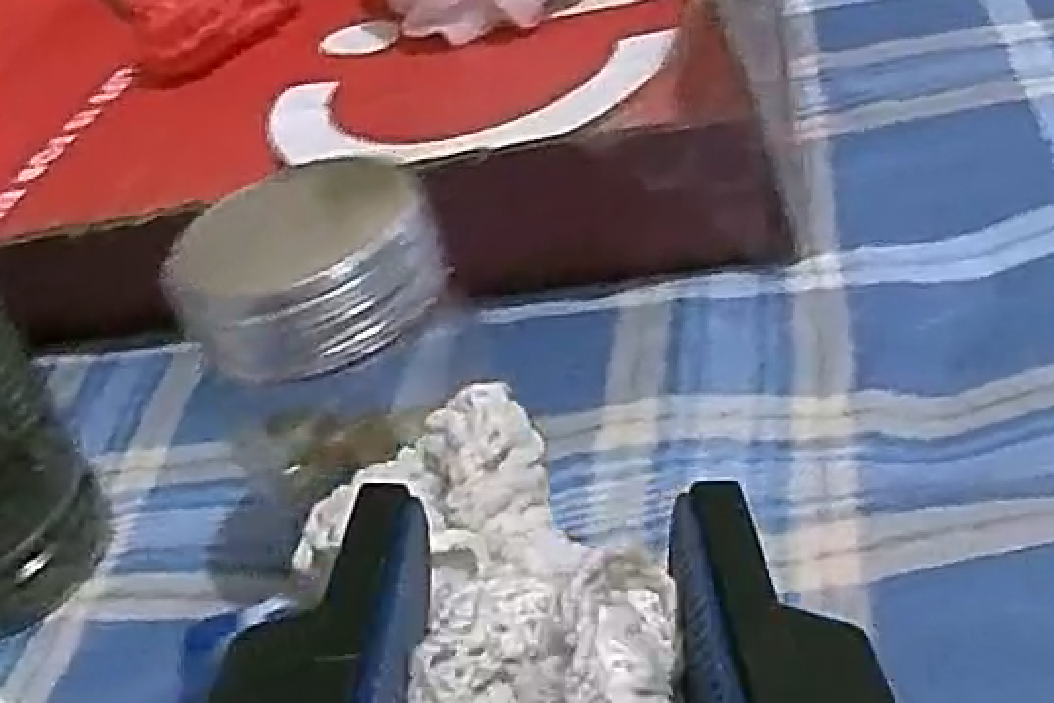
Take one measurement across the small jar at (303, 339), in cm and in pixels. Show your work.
Physical span ≈ 3.6 cm
Edges: (217, 377), (448, 277)
Apparent span = sqrt((448 - 217)^2 + (377 - 277)^2) = 252 px
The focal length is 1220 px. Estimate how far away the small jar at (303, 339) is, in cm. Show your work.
Depth = focal length * physical span / apparent span = 1220 * 3.6 / 252 = 17.4 cm
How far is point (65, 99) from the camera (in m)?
0.487
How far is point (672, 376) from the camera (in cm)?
24.1
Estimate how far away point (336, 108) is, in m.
0.396
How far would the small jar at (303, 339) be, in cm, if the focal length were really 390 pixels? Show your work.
Depth = focal length * physical span / apparent span = 390 * 3.6 / 252 = 5.6 cm
